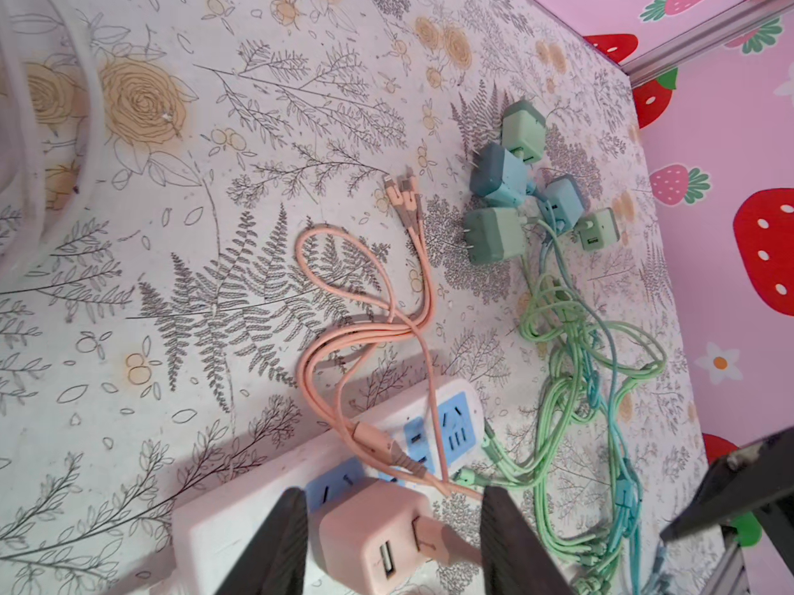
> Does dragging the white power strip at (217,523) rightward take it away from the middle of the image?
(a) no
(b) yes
a
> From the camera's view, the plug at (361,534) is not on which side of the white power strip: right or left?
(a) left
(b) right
a
